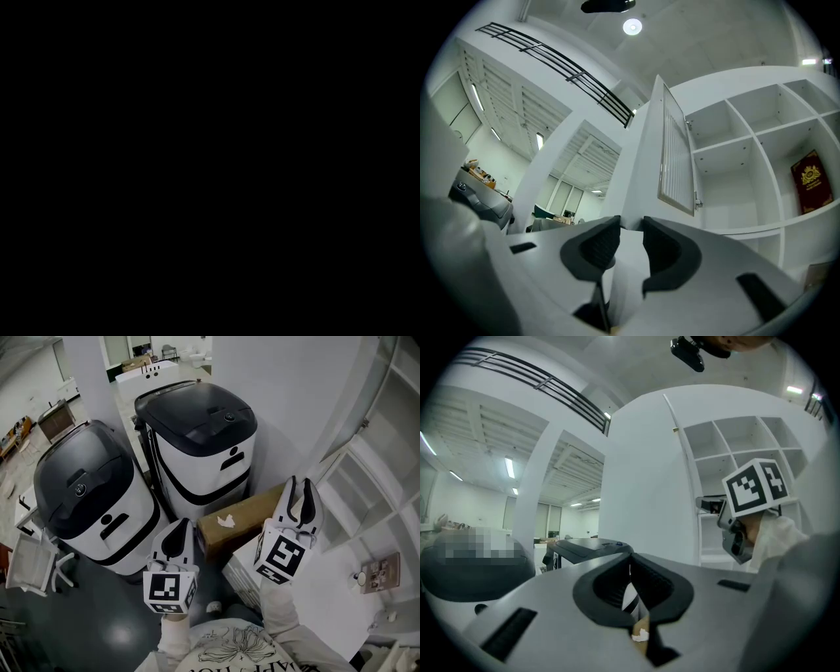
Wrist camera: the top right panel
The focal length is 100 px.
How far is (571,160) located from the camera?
2846 millimetres

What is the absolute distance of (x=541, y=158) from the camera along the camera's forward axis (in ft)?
2.878

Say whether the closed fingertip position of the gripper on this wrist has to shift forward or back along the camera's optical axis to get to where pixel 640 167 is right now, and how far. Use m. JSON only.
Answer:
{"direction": "forward", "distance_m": 0.025}

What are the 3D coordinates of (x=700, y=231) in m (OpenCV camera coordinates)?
(0.052, 0.049, 0.059)

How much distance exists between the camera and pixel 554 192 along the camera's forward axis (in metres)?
4.922

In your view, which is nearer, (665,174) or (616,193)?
(665,174)

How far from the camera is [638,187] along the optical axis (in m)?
0.124

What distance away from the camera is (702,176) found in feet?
1.688

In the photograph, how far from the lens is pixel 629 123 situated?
229.9 centimetres

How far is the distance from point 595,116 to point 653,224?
68.06 inches

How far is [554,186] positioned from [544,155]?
558.9 centimetres

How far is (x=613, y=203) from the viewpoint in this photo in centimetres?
117.3

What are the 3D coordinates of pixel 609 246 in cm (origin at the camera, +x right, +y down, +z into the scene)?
(-2.0, 7.3, 7.6)

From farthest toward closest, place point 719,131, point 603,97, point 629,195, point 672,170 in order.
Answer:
1. point 603,97
2. point 719,131
3. point 672,170
4. point 629,195

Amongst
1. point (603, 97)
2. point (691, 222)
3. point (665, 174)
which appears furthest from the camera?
point (603, 97)

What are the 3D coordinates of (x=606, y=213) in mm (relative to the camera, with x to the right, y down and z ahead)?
(-314, 576, 1134)

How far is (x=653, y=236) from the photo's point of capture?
80mm

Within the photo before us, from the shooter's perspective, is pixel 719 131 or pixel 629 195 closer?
pixel 629 195

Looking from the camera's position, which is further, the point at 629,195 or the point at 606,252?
the point at 629,195

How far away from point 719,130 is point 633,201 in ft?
2.668

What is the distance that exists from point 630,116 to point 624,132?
0.860m

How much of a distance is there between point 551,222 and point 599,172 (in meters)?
2.948

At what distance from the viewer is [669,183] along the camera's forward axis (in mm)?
164

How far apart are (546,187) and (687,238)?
687.5 centimetres

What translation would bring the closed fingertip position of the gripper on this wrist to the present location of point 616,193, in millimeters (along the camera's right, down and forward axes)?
(-185, 277, 1129)

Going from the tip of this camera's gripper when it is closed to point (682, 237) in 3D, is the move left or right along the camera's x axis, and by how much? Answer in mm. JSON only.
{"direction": "right", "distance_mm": 43}

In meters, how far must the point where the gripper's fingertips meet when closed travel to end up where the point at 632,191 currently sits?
0.028
